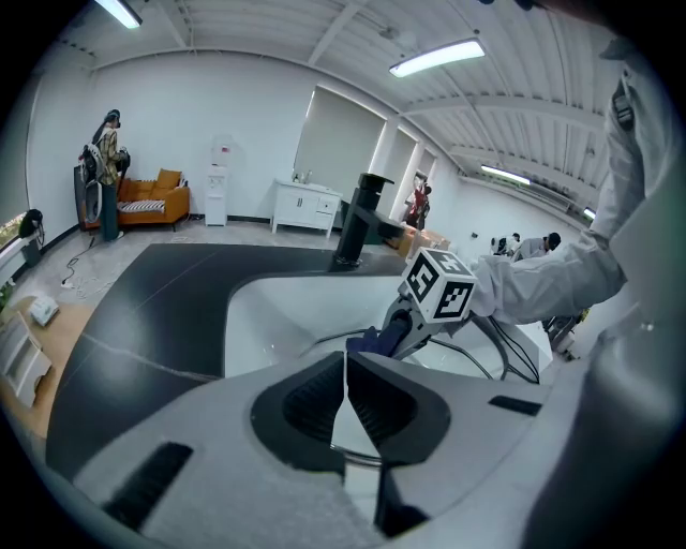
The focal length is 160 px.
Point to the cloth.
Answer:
(370, 341)

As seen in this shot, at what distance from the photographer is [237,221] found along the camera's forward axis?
2.31m

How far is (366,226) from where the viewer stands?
11.81 inches

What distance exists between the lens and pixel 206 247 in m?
0.24

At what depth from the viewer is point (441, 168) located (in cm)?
340.2

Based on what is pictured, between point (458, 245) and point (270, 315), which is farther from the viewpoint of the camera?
point (458, 245)

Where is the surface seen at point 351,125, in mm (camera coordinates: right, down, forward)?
(178, -2638, 2304)

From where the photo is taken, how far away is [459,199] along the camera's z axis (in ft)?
13.01

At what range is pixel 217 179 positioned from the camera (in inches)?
65.56

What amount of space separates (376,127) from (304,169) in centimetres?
169.1

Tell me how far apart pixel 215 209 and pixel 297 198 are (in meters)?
1.19

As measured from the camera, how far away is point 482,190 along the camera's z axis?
331.1 cm

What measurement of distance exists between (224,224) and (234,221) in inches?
10.87

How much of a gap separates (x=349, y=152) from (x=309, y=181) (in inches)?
37.80

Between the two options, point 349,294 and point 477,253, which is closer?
point 349,294

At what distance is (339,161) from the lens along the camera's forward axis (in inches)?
103.32

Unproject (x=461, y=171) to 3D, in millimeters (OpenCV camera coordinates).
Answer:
(3481, -2960, 3582)

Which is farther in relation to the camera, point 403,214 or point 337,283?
point 403,214
